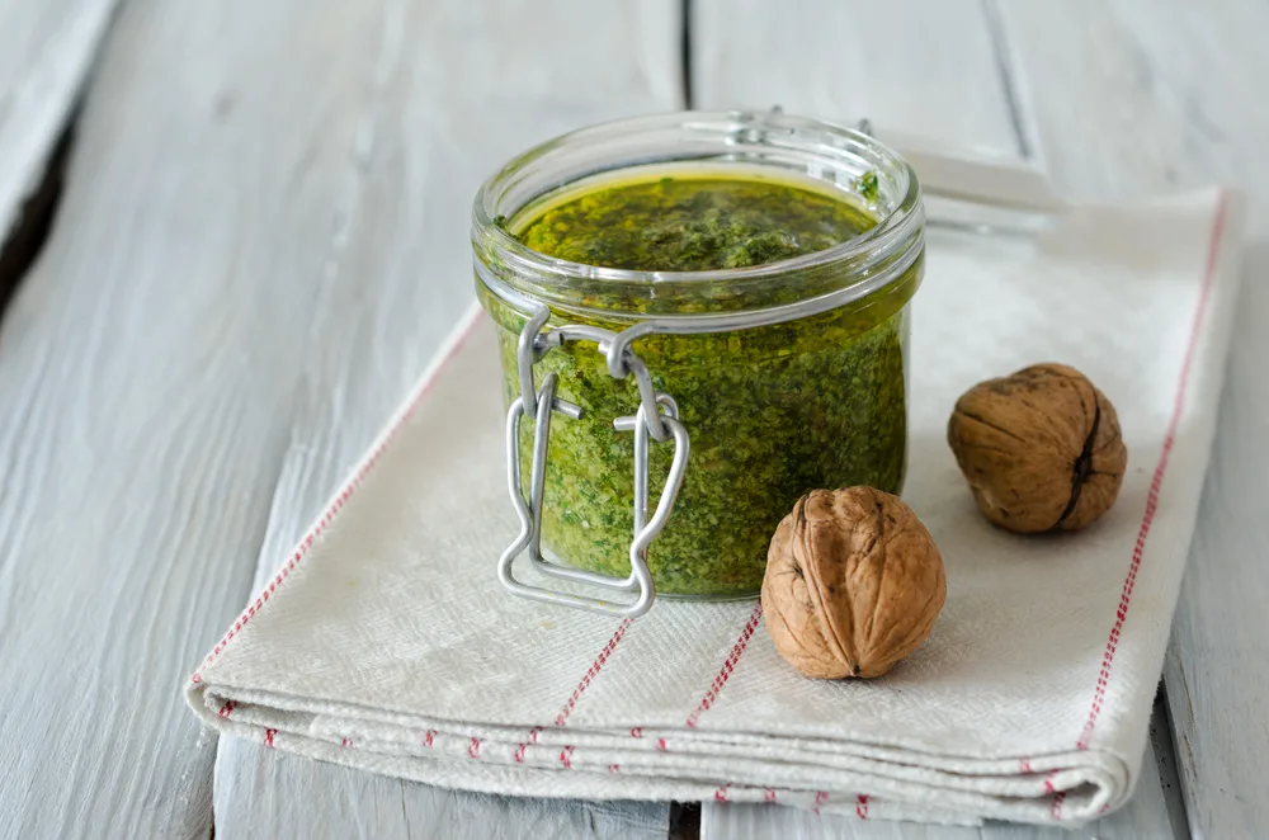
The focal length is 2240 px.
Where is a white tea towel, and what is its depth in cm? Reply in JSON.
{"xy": [712, 670], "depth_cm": 45.6}
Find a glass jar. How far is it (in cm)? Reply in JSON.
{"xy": [693, 363], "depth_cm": 45.4}
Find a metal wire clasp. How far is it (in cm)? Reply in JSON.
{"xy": [642, 428], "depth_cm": 44.6}
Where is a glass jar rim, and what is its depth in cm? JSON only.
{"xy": [701, 147], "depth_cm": 53.8}
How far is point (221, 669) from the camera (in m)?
0.46
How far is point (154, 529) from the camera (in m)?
0.54
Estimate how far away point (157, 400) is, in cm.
59.6
